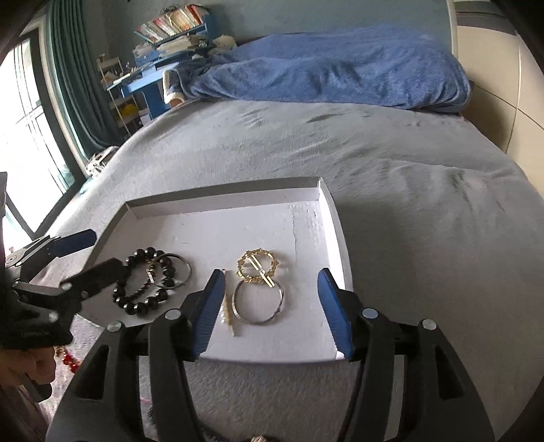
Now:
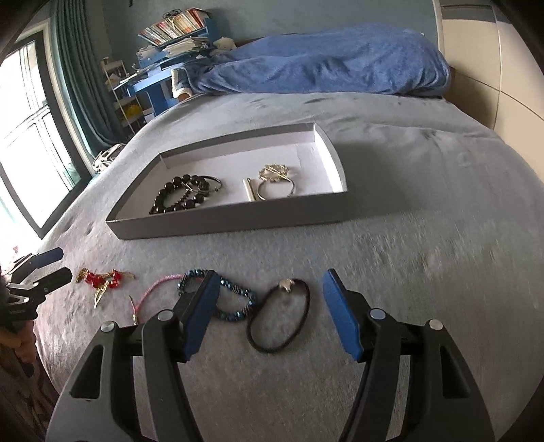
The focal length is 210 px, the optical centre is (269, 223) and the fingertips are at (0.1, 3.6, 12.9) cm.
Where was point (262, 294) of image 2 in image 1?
out of view
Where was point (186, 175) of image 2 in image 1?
[150, 248]
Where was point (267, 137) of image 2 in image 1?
[255, 192]
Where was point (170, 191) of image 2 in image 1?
[135, 265]
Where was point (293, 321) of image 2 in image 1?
out of view
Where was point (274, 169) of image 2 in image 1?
[257, 262]
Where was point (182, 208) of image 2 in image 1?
[143, 307]
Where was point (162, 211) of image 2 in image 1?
[122, 305]
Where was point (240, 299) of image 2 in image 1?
out of view
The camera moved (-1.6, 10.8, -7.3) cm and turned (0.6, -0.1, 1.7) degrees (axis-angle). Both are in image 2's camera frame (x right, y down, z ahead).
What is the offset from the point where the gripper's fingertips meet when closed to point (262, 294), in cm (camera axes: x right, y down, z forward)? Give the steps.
Match in image 1: out of view, so can't triangulate
Depth ≈ 15.9 cm
Right of the camera ≈ -0.5 cm
Down from the camera ≈ 5.6 cm
From the fingertips = (right, down, depth) − fingertips = (-0.5, 5.6, 15.9) − (0.1, 3.6, 12.9) = (-0.6, 2.0, 3.0) cm
Between the fingers? no
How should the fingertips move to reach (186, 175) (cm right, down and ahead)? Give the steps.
Match in image 1: (150, 248)
Lens distortion: too large to triangulate
Depth ≈ 29.2 cm
Right of the camera ≈ -12.4 cm
Down from the camera ≈ -7.2 cm
From the fingertips = (right, down, depth) − fingertips = (-12.4, -7.2, 29.2) − (0.1, 3.6, 12.9) = (-12.5, -10.8, 16.3) cm
Between the fingers? no
